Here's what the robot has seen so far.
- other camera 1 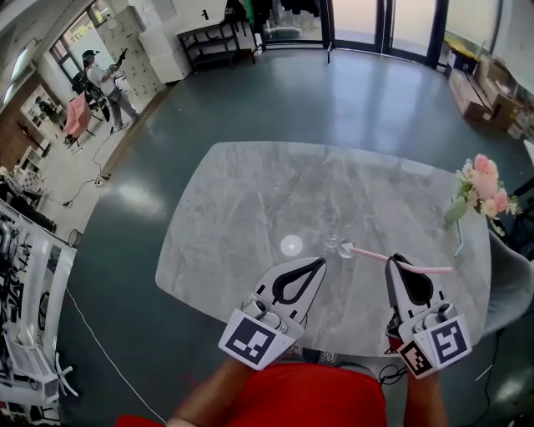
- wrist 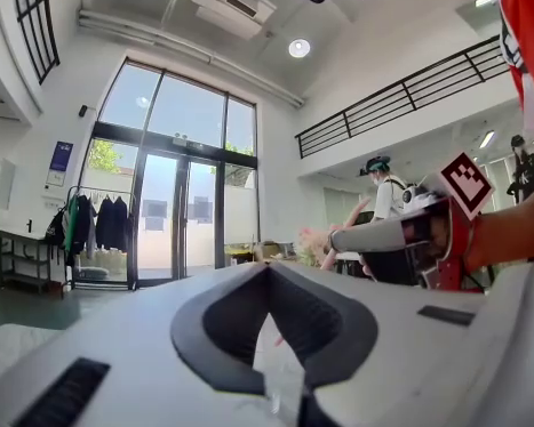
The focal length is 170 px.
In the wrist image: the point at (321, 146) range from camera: 14.5 feet
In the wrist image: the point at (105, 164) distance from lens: 7.2 feet
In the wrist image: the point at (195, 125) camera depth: 10.9 feet
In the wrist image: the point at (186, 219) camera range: 10.2 feet
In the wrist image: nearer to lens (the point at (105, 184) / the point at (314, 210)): the point at (105, 184)
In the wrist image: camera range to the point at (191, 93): 10.7 feet
